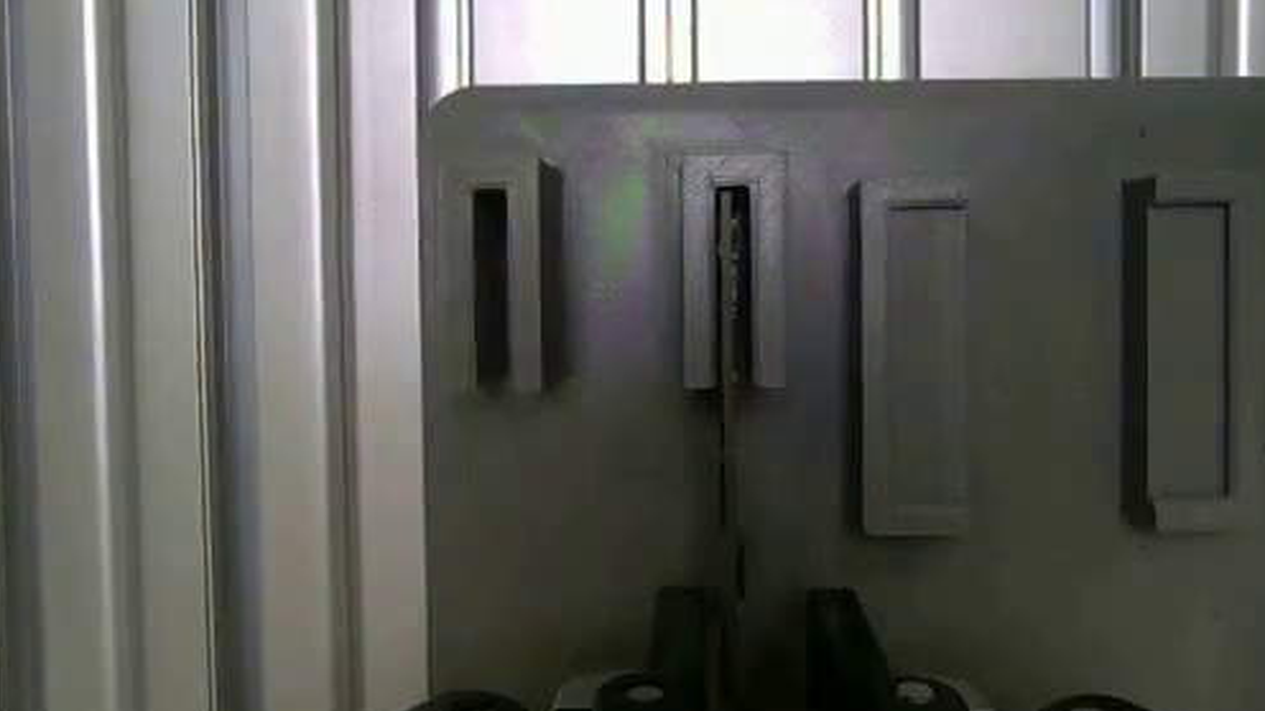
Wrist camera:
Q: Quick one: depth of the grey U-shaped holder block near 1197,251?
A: Close to 164 millimeters.
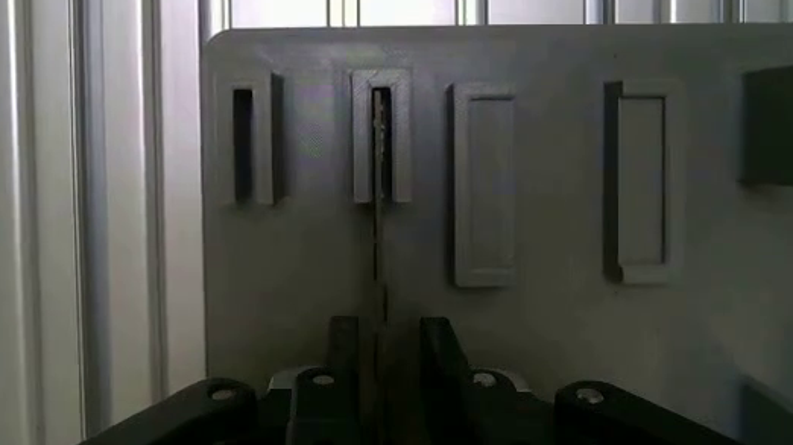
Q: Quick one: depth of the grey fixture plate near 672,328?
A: Close to 178 millimeters.
